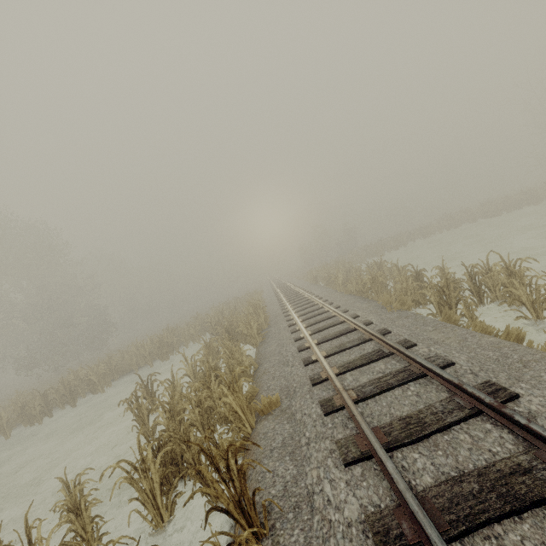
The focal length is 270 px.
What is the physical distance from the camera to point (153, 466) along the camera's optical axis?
479 cm

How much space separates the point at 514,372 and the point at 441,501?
2766mm

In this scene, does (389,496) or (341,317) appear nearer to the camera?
(389,496)

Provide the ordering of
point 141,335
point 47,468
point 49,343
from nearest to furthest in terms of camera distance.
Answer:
point 47,468 < point 49,343 < point 141,335

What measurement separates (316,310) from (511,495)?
10754 mm

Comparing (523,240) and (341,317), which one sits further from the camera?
(523,240)

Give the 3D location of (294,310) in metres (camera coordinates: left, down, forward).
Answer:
(-1.24, 2.12, 15.59)

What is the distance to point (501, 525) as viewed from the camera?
2.36m

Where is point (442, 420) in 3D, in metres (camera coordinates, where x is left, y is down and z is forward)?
(-2.27, 1.97, 3.66)

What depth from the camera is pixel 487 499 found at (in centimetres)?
254

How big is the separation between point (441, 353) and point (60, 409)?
20724 mm

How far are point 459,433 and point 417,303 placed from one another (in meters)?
7.97

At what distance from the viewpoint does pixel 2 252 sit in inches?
1144

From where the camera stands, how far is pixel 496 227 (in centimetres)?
2494

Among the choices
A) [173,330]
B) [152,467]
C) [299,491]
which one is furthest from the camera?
[173,330]

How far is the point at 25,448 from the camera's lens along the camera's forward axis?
40.1 feet

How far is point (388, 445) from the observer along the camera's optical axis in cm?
358

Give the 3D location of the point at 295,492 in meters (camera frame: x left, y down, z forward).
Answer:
(-0.30, 2.95, 3.66)

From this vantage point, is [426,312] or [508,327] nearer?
[508,327]

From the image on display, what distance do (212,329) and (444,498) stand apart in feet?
53.9
